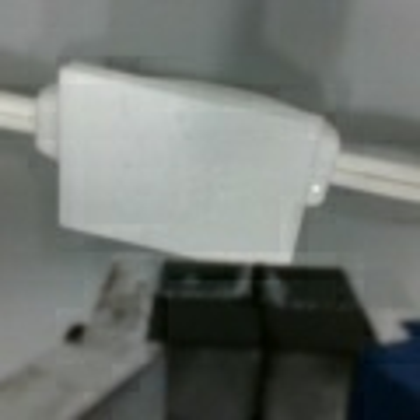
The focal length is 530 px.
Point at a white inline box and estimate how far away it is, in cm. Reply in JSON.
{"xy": [187, 166], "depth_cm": 9.0}
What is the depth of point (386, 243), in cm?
12.8
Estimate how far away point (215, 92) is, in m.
0.09
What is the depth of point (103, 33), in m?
0.10
